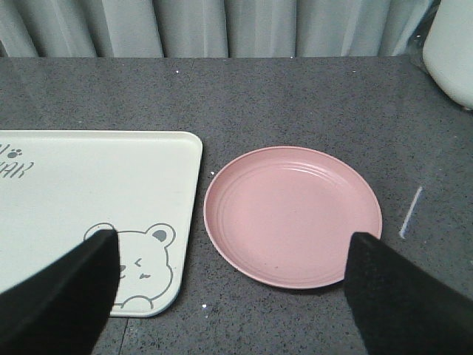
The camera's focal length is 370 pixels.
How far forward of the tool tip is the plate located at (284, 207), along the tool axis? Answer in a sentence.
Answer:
To be level with the plate located at (284, 207), the gripper must still advance 29.6 centimeters.
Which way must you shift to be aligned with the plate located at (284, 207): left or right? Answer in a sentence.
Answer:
In the photo, the plate located at (284, 207) is found to the right of the gripper.
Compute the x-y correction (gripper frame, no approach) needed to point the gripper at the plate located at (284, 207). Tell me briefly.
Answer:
Go 6.2 centimeters to the right and 13.5 centimeters down.
